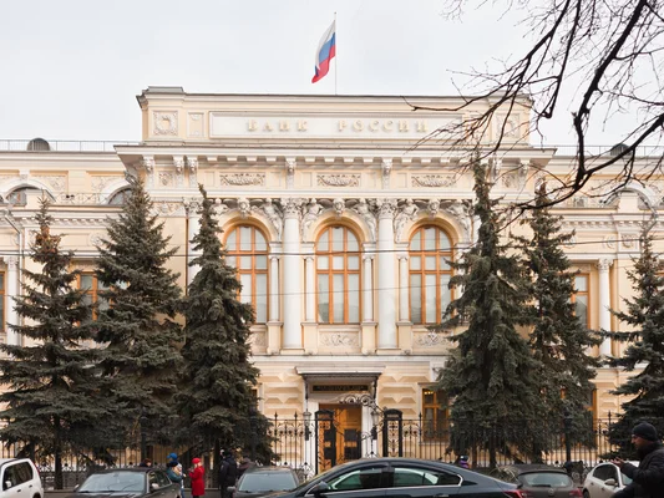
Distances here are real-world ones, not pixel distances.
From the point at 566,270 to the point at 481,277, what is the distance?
8.05m

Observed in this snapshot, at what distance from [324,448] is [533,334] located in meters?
8.28

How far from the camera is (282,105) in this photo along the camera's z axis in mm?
37410

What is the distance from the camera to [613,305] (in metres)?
39.9

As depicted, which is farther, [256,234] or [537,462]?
[256,234]

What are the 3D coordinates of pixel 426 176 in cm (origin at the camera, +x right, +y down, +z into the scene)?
(351, -270, 3749)

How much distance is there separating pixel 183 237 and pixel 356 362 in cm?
781

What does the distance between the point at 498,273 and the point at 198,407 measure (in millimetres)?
10166

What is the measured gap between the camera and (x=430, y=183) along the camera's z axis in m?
37.5

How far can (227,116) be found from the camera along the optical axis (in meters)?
37.4

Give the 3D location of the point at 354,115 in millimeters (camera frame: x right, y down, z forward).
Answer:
(833, -4972, 37530)

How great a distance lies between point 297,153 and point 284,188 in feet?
4.68

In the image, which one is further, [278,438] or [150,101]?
[150,101]

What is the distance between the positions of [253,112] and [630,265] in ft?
52.2

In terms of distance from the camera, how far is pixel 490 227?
98.8 ft

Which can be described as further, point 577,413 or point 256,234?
point 256,234

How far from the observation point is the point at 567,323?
33.6m

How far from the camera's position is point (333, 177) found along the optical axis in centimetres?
3737

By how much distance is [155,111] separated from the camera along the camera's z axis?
37012 mm

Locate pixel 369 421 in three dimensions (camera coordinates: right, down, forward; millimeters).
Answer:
(1334, 6160, 36091)

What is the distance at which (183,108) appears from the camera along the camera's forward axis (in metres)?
37.2
